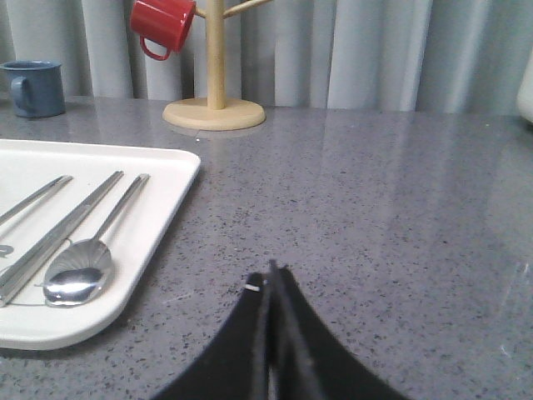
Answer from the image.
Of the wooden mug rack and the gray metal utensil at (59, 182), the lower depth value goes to the gray metal utensil.
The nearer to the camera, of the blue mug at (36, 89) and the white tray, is the white tray.
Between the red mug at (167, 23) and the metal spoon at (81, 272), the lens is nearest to the metal spoon.
